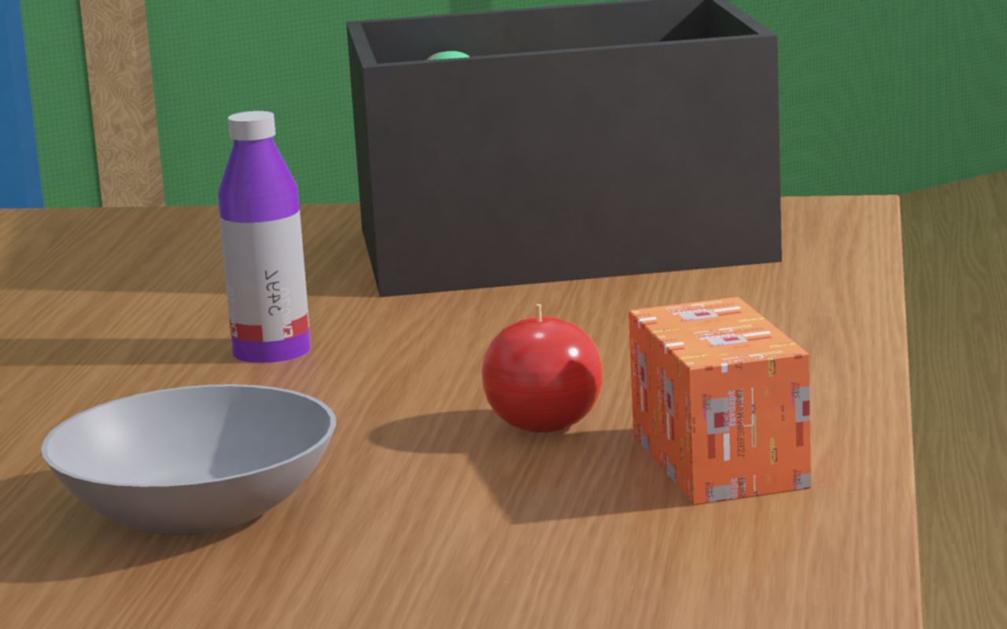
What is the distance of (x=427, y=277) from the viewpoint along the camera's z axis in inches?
65.53

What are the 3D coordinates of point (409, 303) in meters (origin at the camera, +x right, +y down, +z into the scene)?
(-0.068, -0.008, 1.647)

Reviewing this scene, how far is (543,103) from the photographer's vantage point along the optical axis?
163.8 centimetres

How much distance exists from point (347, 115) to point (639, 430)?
3.189 metres

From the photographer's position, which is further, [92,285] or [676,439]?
[92,285]

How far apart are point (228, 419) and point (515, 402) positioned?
0.554 feet

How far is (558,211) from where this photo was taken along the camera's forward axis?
166.3cm

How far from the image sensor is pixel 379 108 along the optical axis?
1624mm

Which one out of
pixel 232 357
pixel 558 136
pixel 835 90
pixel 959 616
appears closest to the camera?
pixel 232 357

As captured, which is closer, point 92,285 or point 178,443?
point 178,443

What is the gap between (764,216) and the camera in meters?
1.684

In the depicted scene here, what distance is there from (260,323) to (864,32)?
3807 mm

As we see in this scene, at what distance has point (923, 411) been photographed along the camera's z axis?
3.905 m

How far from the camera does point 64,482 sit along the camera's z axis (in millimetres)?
1230

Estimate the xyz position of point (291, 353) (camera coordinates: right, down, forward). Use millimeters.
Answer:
(-143, 26, 1534)

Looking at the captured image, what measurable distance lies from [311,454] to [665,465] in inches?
8.10

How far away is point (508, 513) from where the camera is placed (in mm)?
1251

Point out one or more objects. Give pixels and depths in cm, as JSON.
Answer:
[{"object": "box", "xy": [721, 399], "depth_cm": 123.4}, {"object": "bottle", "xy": [262, 246], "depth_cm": 150.7}]
